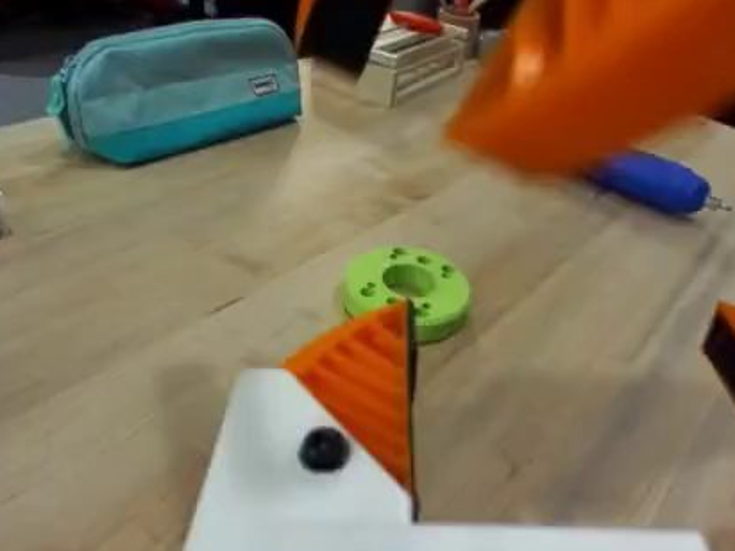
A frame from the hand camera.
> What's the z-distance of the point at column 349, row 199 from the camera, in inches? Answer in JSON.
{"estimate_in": 22.5}
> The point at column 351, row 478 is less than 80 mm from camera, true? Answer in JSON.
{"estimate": false}
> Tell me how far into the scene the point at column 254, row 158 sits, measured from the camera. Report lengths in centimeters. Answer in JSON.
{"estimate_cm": 61.2}
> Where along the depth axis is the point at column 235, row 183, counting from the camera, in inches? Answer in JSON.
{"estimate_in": 22.3}
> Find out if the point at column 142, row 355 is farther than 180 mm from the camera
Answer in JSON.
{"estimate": true}
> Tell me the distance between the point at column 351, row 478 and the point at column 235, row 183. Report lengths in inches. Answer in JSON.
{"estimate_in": 17.9}
